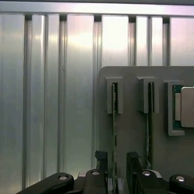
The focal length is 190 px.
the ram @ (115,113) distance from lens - 8 inches
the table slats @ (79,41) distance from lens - 9 inches
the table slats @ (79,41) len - 7 inches
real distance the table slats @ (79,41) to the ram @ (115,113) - 4 inches
